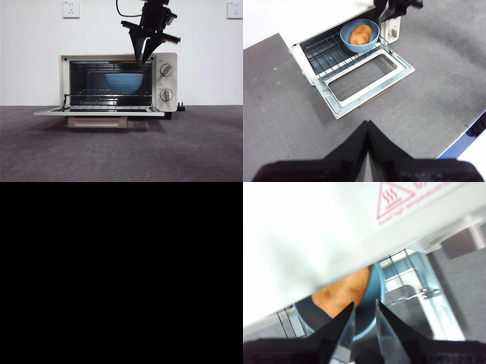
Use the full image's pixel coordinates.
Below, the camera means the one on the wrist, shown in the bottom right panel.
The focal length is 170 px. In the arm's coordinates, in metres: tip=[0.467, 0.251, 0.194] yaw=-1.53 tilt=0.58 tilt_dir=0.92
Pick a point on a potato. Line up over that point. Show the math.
Potato: at (344, 292)
Where the gripper would land: (385, 298)
Offset right in the picture ≈ -0.040 m
Offset up in the picture ≈ 0.005 m
Picture right, in the arm's axes = (cos(yaw), sin(yaw)) = (cos(-1.53), sin(-1.53)) = (0.041, -0.999)
Picture up, in the arm's axes = (-sin(yaw), cos(yaw)) = (0.999, 0.041)
Move = offset right × picture right + offset up × picture up = -0.040 × (0.041, -0.999) + 0.005 × (0.999, 0.041) = (0.003, 0.040) m
Goal = tip + move = (0.467, 0.251) + (0.003, 0.040) = (0.470, 0.291) m
Length of the move = √(0.003² + 0.040²) = 0.040 m
Already lined up (within 0.02 m)? 0.040 ≥ 0.02, so no
